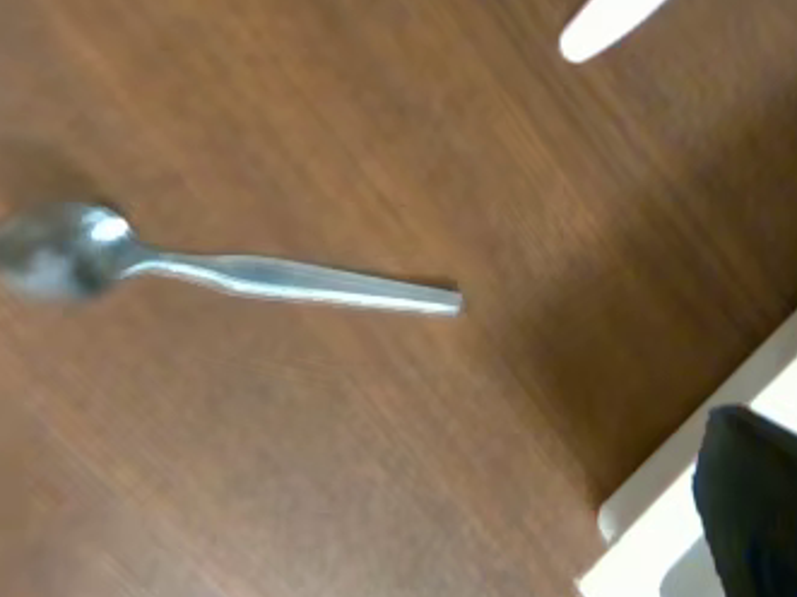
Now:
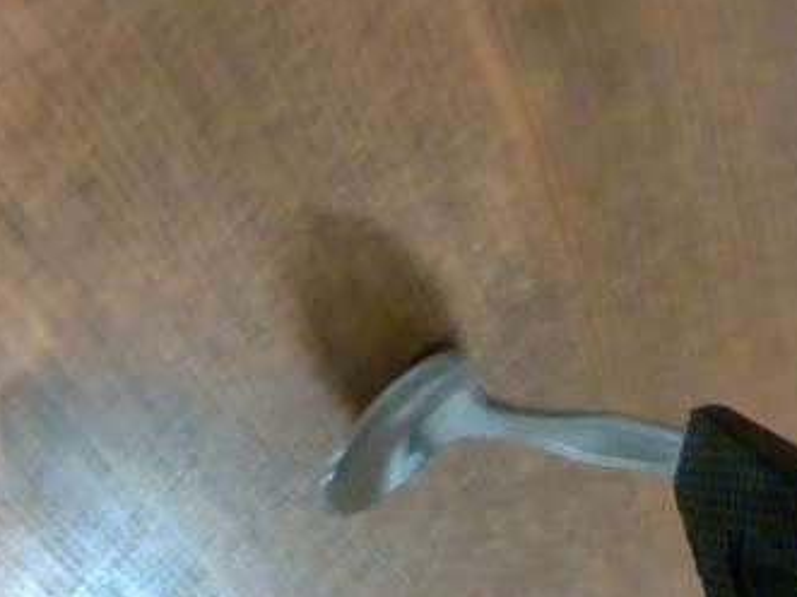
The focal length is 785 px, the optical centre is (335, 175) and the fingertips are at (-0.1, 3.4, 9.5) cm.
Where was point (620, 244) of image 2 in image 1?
[213, 139]
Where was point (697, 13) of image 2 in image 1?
out of view
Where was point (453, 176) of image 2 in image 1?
[81, 111]
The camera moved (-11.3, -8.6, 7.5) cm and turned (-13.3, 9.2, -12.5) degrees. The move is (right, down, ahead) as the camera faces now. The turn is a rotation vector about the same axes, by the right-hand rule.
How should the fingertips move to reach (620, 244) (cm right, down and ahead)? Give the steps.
Match in image 1: (213, 139)
Lens distortion: small
Without the rotation = (213, 139) rotated by (13.3, -9.2, 12.5) degrees = (104, -96)
Parallax in x = 104 - 620 = -516 px
Pixels from centre = 104 - 335 = -231 px
Depth = (focal length × move right - pixels from centre × move ahead) / parallax = (785 × (-11.3) - (-231) × 7.5) / (-516) = (-8870.5 - (-1732.5)) / (-516) = -7138 / (-516) = 13.8 cm
Right of the camera = (x - centre x) × depth / focal length = (620 - 335) × 13.8 / 785 = 5.0 cm
Down from the camera = (y - centre y) × depth / focal length = (244 - 175) × 13.8 / 785 = 1.2 cm
From the fingertips = (right, down, depth) - fingertips = (5.0, 1.2, 13.8) - (-0.1, 3.4, 9.5) = (5.1, -2.2, 4.3) cm
Would the fingertips close on that exact spot? no
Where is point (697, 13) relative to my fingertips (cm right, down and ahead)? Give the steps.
Match in image 1: out of view, so can't triangulate
Depth by eye ≈ 13.1 cm
Right of the camera = (x - centre x) × depth / focal length = (697 - 335) × 13.1 / 785 = 6.0 cm
Down from the camera = (y - centre y) × depth / focal length = (13 - 175) × 13.1 / 785 = -2.7 cm
From the fingertips = (right, down, depth) - fingertips = (6.0, -2.7, 13.1) - (-0.1, 3.4, 9.5) = (6.1, -6.1, 3.6) cm
Would the fingertips close on that exact spot? no
